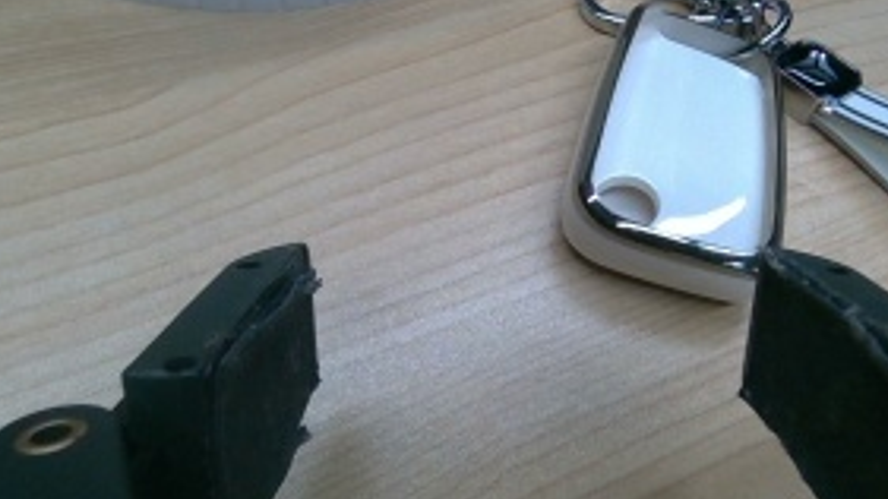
Give me the range from the camera to the white key fob located at [674, 187].
A) 23 inches B) 50 inches C) 11 inches D) 5 inches
=> D)
Estimate, in the real 3D scene, the distance from the white key fob located at [674, 187] to the small metal clasp located at [750, 14]. Answer in inches. A rough figure will do.
=> 3 inches
